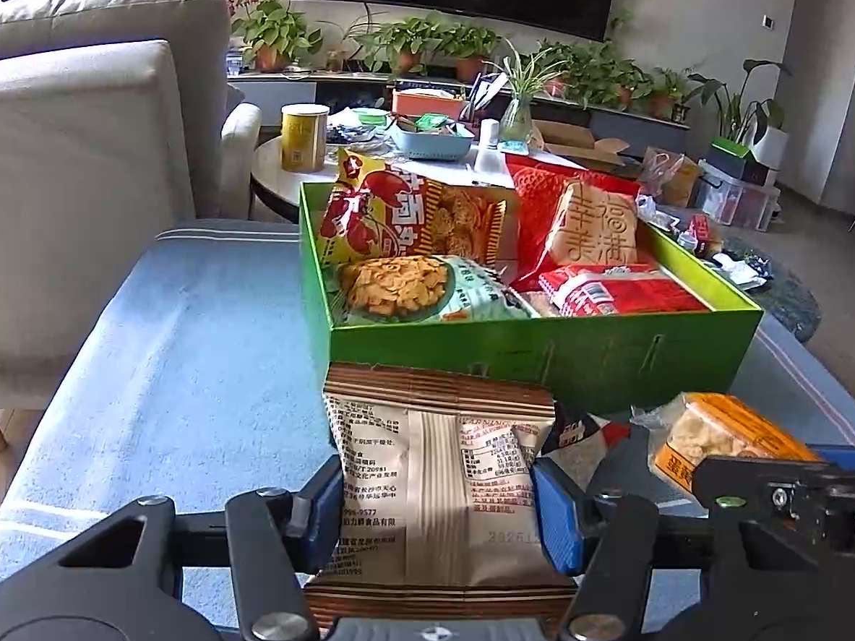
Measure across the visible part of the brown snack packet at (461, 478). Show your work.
True size ≈ 4.8 cm
Edge pixels: (345, 479), (530, 478)
Size in the image = √((530 − 345)² + (479 − 478)²) = 185 px
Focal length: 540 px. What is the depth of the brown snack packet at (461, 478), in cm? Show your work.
Depth = focal length × true size ÷ size in the image = 540 × 4.8 ÷ 185 = 14.0 cm
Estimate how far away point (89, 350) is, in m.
0.290
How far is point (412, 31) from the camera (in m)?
2.137
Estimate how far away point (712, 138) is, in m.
2.756
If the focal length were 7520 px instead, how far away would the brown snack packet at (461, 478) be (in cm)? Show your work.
Depth = focal length × true size ÷ size in the image = 7520 × 4.8 ÷ 185 = 195.1 cm
